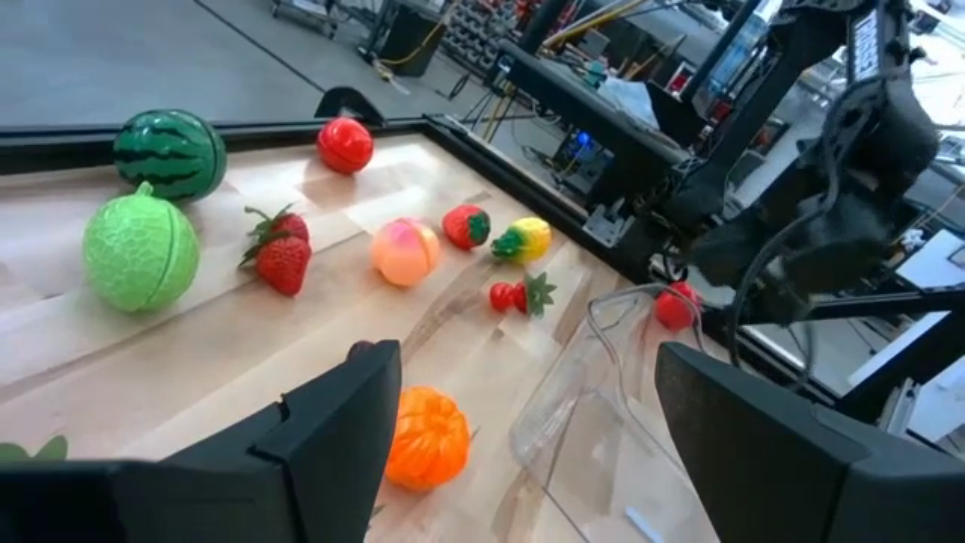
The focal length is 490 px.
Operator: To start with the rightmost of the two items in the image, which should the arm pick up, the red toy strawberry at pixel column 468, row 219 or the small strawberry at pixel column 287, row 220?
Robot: the red toy strawberry
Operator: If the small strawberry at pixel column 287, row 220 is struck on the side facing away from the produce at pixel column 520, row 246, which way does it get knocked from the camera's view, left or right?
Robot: right
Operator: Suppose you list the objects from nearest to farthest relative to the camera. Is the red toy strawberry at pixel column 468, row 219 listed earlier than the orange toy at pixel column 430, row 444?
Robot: no
